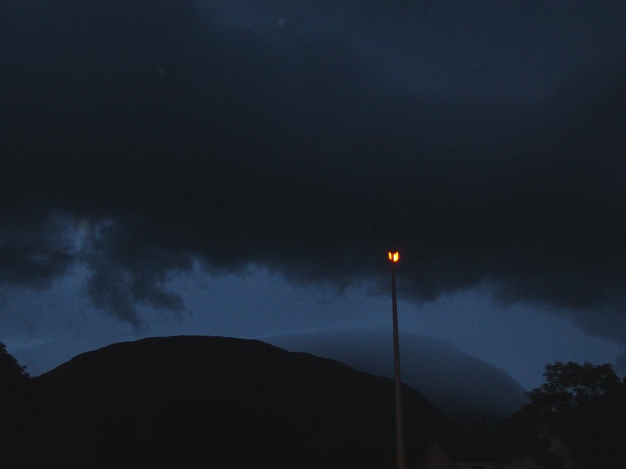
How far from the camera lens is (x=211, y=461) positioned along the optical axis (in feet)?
161

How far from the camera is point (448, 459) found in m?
52.7

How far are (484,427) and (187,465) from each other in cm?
3473

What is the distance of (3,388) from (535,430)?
44.3m

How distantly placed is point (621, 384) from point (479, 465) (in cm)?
2531

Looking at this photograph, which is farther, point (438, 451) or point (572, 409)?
point (438, 451)

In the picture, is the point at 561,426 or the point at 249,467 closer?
the point at 561,426

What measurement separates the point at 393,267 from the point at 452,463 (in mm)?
35565

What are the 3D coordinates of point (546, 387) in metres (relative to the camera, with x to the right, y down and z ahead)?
(10.42, 6.80, 29.42)

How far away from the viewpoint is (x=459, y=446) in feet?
176

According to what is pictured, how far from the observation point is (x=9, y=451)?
52393 mm

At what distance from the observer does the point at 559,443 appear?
101ft

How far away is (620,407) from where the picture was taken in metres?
27.9

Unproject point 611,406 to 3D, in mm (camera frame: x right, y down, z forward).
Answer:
(12613, 7243, 27853)

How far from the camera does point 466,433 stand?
5695 centimetres

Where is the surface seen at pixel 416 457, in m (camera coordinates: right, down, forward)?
(11.96, 25.76, 75.97)

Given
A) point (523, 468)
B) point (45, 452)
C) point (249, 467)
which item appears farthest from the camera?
point (249, 467)

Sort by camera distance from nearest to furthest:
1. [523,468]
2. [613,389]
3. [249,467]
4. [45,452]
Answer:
[613,389]
[523,468]
[45,452]
[249,467]

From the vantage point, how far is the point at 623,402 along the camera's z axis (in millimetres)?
28031

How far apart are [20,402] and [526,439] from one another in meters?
44.7

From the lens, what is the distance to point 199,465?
4838cm

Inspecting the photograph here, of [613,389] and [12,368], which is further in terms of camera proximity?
[12,368]

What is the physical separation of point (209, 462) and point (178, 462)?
330 cm
